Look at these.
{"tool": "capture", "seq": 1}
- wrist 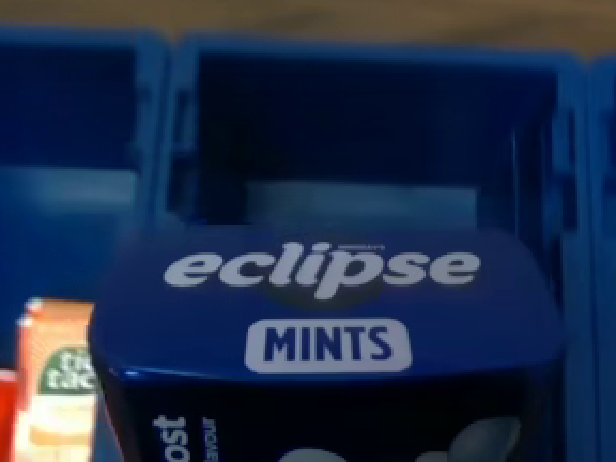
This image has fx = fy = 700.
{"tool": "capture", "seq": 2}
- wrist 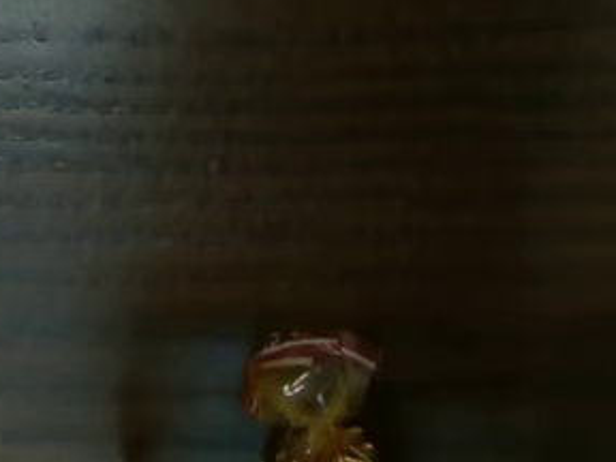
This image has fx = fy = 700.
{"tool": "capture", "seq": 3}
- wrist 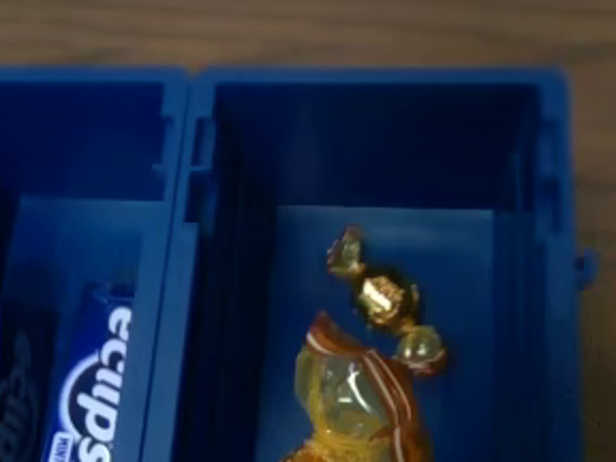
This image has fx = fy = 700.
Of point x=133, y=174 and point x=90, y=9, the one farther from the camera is point x=90, y=9.
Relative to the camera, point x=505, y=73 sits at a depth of 0.182 m.
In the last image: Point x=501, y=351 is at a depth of 0.218 m.
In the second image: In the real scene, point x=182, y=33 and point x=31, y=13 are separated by 0.017 m, point to point.
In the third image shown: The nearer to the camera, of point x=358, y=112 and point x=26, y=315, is point x=358, y=112.
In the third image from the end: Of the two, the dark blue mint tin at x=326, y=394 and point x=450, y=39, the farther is point x=450, y=39.
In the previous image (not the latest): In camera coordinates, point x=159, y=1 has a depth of 0.079 m.
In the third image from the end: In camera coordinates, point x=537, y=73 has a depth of 0.169 m.
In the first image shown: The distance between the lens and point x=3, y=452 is 0.201 m.
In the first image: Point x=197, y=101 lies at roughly 0.172 m from the camera.
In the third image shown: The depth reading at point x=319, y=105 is 0.196 m.
